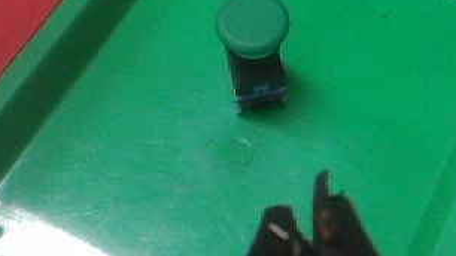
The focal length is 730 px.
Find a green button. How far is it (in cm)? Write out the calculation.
Position in the image: (252, 21)
Edge pixels: (216, 24), (288, 24)
Apparent size = 288 - 216 = 72 px
Actual size ≈ 3.6 cm
Distance from the camera = focal length · actual size / apparent size = 730 · 3.6 / 72 = 36.5 cm
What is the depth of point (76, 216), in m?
0.390
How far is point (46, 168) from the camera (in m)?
0.402
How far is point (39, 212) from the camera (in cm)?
39.0
